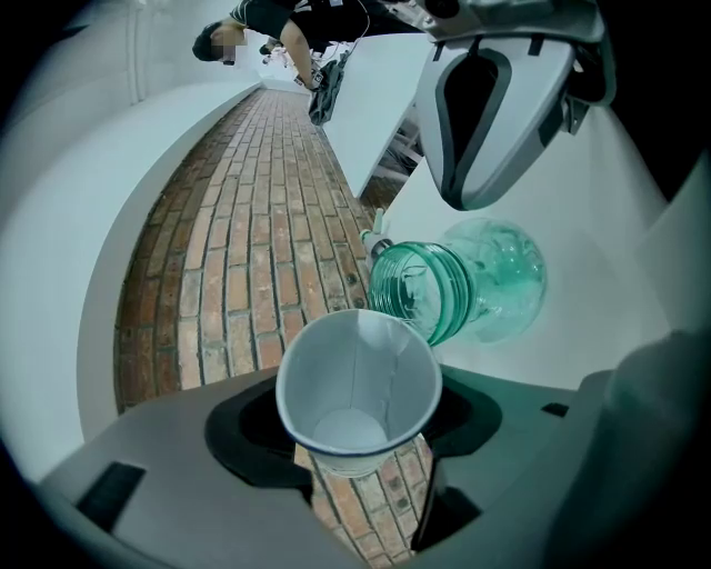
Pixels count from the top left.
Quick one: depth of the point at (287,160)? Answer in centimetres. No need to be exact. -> The point at (287,160) sits about 66 cm away.
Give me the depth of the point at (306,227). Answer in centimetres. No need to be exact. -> Estimated at 49 cm.
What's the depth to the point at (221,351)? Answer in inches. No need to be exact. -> Roughly 11 in.
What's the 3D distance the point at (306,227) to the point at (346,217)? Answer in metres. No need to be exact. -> I get 0.15 m.
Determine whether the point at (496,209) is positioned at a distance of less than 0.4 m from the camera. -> yes
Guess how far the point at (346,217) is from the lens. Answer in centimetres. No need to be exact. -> Maybe 56 cm.
